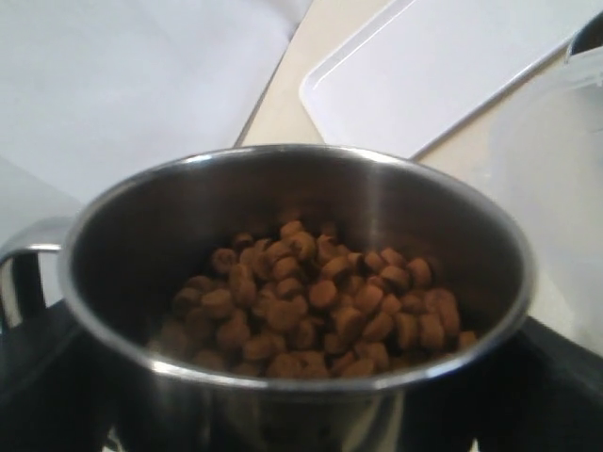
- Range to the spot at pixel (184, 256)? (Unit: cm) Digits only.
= 13
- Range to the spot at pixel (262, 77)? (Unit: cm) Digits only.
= 58
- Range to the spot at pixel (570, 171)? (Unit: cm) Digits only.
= 19
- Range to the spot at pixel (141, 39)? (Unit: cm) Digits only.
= 47
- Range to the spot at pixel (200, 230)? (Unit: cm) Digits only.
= 13
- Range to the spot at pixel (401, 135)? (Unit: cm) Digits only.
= 41
